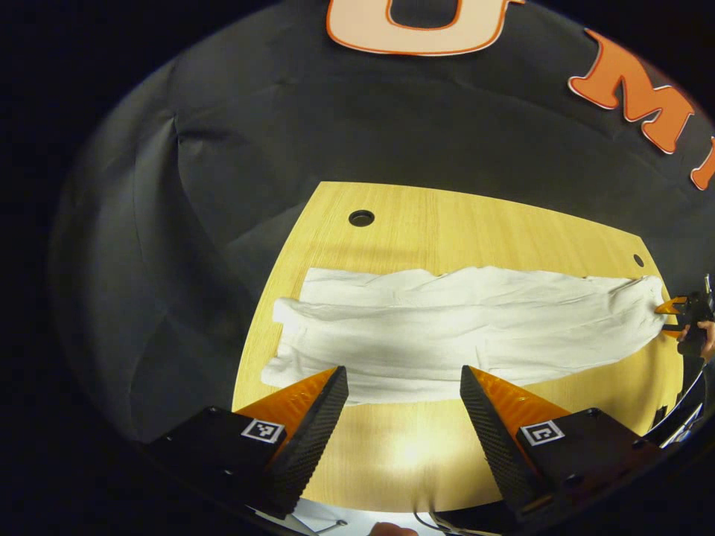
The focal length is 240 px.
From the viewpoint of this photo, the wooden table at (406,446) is 9.7 inches away.
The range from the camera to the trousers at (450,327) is 13.9 inches.
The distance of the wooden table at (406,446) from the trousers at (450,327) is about 9.0 inches.
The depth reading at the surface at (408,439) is 10.0 inches.
